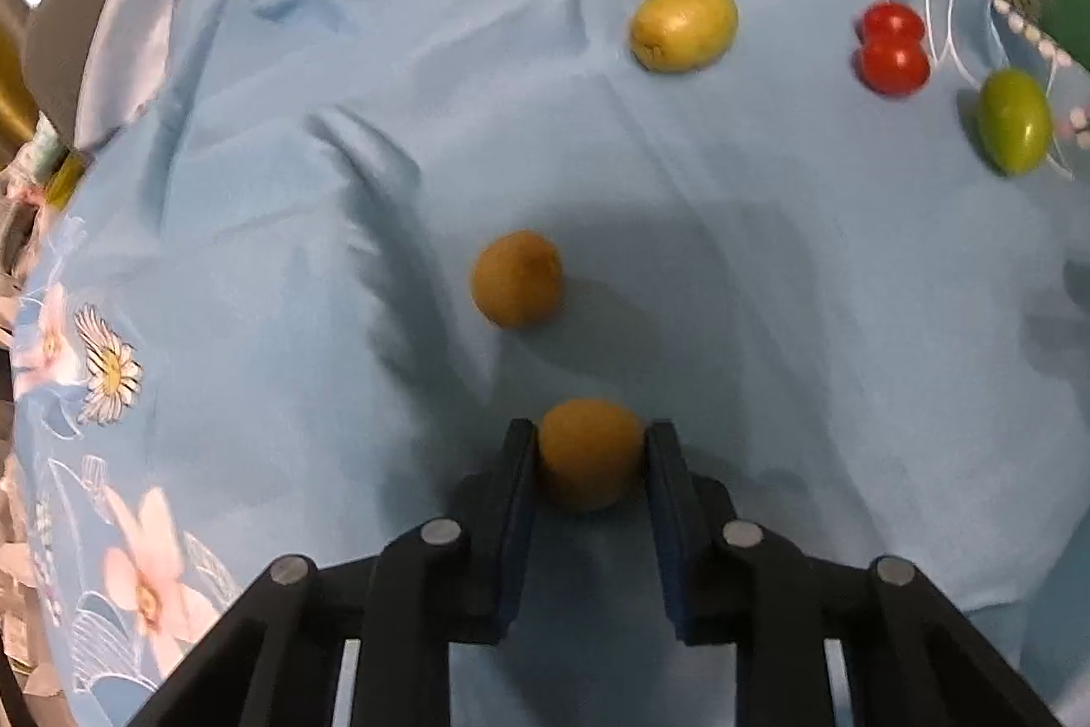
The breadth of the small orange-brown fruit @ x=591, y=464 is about 0.023 metres.
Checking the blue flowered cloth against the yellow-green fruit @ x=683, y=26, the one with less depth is the blue flowered cloth.
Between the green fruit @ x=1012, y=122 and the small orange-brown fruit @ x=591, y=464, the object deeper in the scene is the green fruit.
